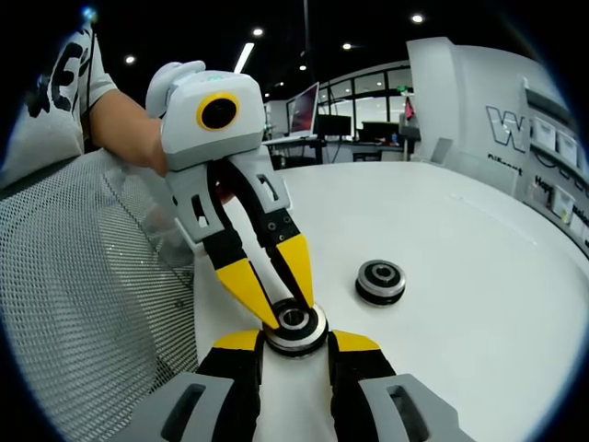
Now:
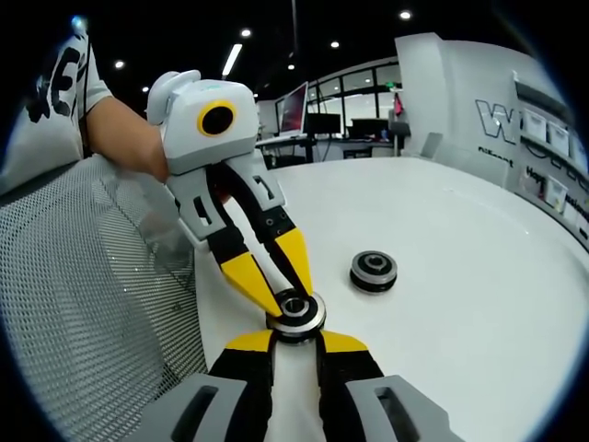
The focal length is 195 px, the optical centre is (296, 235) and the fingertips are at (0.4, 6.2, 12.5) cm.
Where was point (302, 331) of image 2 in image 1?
[300, 345]
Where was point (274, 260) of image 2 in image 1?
[275, 266]
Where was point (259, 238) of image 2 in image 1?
[260, 241]
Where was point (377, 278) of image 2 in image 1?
[384, 290]
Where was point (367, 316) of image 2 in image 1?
[374, 326]
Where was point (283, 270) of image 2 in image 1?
[284, 278]
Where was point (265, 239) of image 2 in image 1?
[267, 244]
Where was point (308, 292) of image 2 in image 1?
[309, 303]
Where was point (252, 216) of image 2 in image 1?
[254, 218]
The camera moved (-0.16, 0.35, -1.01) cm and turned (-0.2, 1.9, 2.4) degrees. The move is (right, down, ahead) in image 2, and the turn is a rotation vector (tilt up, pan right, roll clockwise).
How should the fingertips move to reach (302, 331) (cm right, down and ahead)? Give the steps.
Same point in image 1: (300, 345)
Lens distortion: too large to triangulate
Depth ≈ 11.3 cm
Right of the camera ≈ 0.4 cm
Down from the camera ≈ 6.1 cm
From the fingertips = (right, down, depth) - fingertips = (0.4, 6.1, 11.3) - (0.4, 6.2, 12.5) = (0.0, -0.1, -1.2) cm
Would closing now pinch that exact spot? yes
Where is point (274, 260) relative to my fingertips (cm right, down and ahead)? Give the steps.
Same point in image 1: (275, 266)
Lens distortion: small
Corrected for the turn = (275, 266) rotated by (0.2, -1.9, -2.4) degrees = (270, 266)
Shift in y = 266 - 260 = 6 px, too small to triangulate
Depth ≈ 14.9 cm
Right of the camera = (x - centre x) × depth / focal length = (274 - 296) × 14.9 / 195 = -1.7 cm
Down from the camera = (y - centre y) × depth / focal length = (260 - 235) × 14.9 / 195 = 1.9 cm
From the fingertips = (right, down, depth) - fingertips = (-1.7, 1.9, 14.9) - (0.4, 6.2, 12.5) = (-2.1, -4.3, 2.4) cm
Would closing now pinch that exact spot? no
